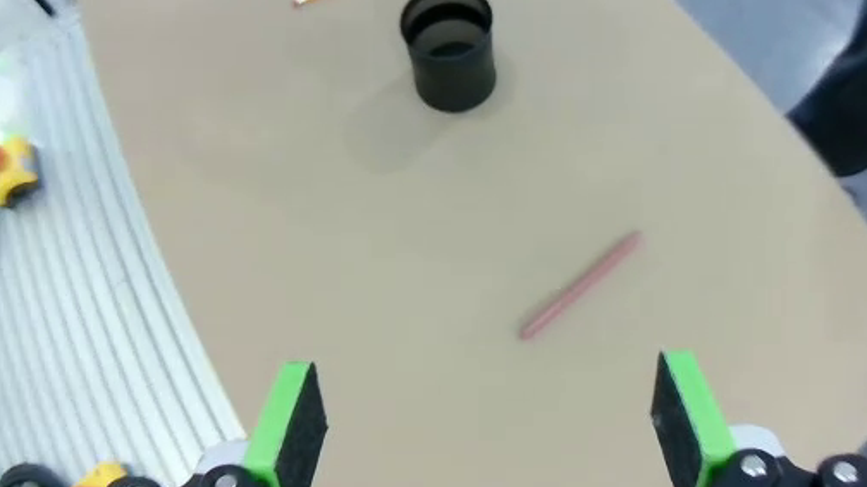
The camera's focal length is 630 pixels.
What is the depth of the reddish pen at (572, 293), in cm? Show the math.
Physical size ≈ 14.4 cm
Edges: (521, 339), (641, 233)
Size in the image = √((641 - 521)² + (339 - 233)²) = 160 px
Distance from the camera = focal length × physical size / size in the image = 630 × 14.4 / 160 = 56.7 cm
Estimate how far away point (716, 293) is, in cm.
53.2
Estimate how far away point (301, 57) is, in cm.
64.2
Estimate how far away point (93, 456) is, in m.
0.63
